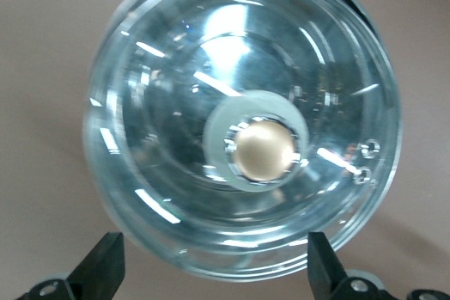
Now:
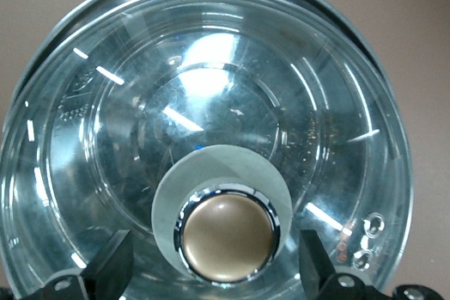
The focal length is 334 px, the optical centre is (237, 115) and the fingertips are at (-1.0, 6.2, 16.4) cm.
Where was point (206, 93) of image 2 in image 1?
[232, 57]
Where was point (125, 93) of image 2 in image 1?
[166, 63]
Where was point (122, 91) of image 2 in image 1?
[163, 62]
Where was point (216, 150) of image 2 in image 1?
[249, 94]
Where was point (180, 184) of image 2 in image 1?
[226, 119]
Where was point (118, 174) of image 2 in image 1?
[164, 128]
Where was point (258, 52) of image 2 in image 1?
[272, 20]
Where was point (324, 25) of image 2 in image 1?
out of view
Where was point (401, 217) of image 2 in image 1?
[393, 144]
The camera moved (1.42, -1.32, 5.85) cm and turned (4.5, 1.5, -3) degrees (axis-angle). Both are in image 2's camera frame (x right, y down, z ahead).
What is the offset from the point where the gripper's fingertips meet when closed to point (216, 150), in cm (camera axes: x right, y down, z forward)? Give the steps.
Match in image 1: (249, 94)
Lens distortion: small
Corrected for the turn = (249, 94) rotated by (-4.5, -1.5, 3) degrees = (241, 121)
Parallax in y = 121 - 150 = -29 px
Pixels from centre = 121 - 115 = 6 px
Depth = (focal length * move down - pixels from centre * move ahead) / parallax = (334 * (-1.32) - 6 * 5.85) / (-29) = (-440.88 - 35.1) / (-29) = -475.98 / (-29) = 16.4 cm
Right of the camera = (x - centre x) * depth / focal length = (216 - 237) * 16.4 / 334 = -1.0 cm
Down from the camera = (y - centre y) * depth / focal length = (150 - 115) * 16.4 / 334 = 1.7 cm
Offset = (right, down, depth) - fingertips = (-1.0, 1.7, 16.4) - (-1.0, 6.2, 16.4) = (0.0, -4.5, 0.0) cm
Is that point where the fingertips would close? no
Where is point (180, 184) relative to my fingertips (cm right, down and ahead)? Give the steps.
Match in image 1: (226, 119)
Lens distortion: small
Corrected for the turn = (226, 119) rotated by (-4.5, -1.5, 3) degrees = (216, 145)
Parallax in y = 145 - 184 = -39 px
Pixels from centre = 145 - 115 = 30 px
Depth = (focal length * move down - pixels from centre * move ahead) / parallax = (334 * (-1.32) - 30 * 5.85) / (-39) = (-440.88 - 175.5) / (-39) = -616.38 / (-39) = 15.8 cm
Right of the camera = (x - centre x) * depth / focal length = (180 - 237) * 15.8 / 334 = -2.7 cm
Down from the camera = (y - centre y) * depth / focal length = (184 - 115) * 15.8 / 334 = 3.3 cm
Offset = (right, down, depth) - fingertips = (-2.7, 3.3, 15.8) - (-1.0, 6.2, 16.4) = (-1.7, -2.9, -0.6) cm
Is that point where the fingertips would close? no
